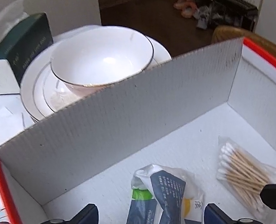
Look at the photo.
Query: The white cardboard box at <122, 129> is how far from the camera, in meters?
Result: 0.236 meters
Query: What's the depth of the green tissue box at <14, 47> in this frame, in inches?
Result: 12.9 inches
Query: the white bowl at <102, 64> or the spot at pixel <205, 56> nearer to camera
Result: The spot at pixel <205, 56>
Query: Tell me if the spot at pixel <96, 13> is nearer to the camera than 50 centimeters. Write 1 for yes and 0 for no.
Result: 0
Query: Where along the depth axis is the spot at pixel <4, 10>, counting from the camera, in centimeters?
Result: 33.2 centimeters
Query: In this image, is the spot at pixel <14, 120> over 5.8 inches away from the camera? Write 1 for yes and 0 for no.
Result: 1
